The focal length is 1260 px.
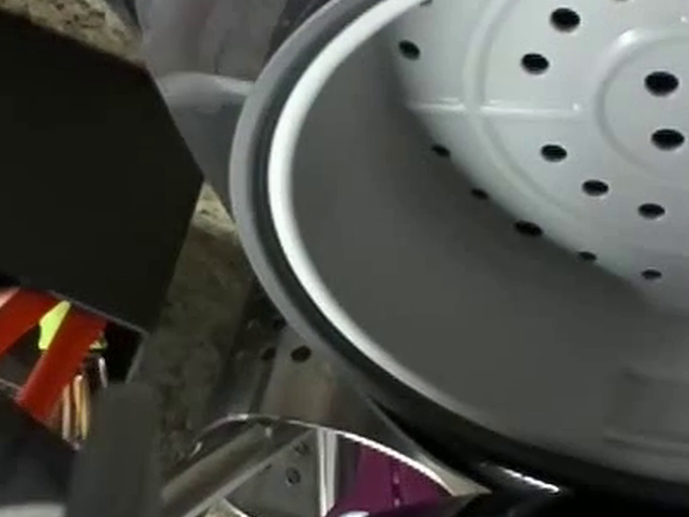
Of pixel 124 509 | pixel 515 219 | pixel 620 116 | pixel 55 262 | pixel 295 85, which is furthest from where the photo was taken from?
pixel 55 262

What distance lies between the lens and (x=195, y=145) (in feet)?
0.99

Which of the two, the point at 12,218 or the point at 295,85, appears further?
the point at 12,218

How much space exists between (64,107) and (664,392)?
0.26 meters

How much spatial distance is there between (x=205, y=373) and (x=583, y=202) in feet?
0.86

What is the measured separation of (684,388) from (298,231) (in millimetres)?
130

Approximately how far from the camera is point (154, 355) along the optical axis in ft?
1.89

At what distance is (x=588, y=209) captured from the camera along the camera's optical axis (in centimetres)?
35.1

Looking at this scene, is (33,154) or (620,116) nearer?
(620,116)

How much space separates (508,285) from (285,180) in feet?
0.34

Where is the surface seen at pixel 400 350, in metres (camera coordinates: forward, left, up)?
(0.349, -0.015, -0.025)

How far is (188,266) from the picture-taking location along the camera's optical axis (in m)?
0.59

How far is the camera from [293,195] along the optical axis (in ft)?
0.98

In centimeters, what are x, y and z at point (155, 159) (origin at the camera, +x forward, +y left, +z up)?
(50.1, 7.6, 3.9)

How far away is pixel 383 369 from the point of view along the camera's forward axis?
351 millimetres

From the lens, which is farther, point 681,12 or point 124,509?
point 681,12

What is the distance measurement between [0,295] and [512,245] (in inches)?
7.54

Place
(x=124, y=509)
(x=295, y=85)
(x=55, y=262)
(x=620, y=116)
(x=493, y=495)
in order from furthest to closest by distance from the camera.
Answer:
(x=55, y=262)
(x=493, y=495)
(x=620, y=116)
(x=295, y=85)
(x=124, y=509)

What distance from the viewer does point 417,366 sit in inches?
13.89

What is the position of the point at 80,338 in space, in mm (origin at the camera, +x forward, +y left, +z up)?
(453, 96, -29)

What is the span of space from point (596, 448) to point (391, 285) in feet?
0.26

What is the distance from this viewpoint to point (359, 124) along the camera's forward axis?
31.8 centimetres

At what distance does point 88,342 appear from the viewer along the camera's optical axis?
45.8 cm
